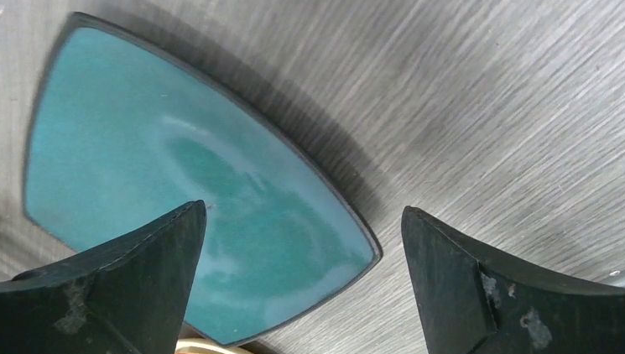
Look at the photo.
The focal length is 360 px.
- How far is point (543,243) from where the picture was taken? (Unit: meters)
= 0.175
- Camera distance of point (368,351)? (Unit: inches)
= 10.5
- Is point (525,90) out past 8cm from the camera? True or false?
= True.
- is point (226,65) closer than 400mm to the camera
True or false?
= True.
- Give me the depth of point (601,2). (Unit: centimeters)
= 11.8
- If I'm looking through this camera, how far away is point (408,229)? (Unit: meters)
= 0.140
